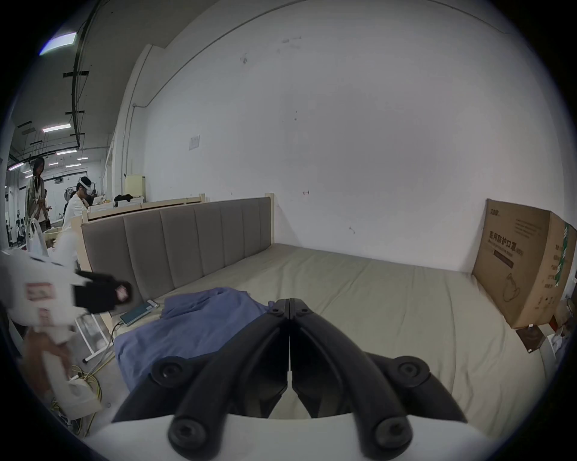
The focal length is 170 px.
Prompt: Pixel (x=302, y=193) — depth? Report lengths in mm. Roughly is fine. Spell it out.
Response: One thousand one hundred fifty millimetres.

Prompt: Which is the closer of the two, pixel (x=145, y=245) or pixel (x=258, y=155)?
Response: Pixel (x=145, y=245).

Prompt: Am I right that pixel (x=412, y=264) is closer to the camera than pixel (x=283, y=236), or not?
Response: Yes.

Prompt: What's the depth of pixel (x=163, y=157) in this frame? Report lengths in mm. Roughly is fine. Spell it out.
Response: Two thousand sixty-six millimetres.

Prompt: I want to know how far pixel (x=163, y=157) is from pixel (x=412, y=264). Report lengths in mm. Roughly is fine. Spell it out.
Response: Three thousand two hundred ninety-eight millimetres.

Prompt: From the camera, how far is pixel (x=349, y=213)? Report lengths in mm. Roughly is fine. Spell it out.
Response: One thousand twenty-five millimetres.

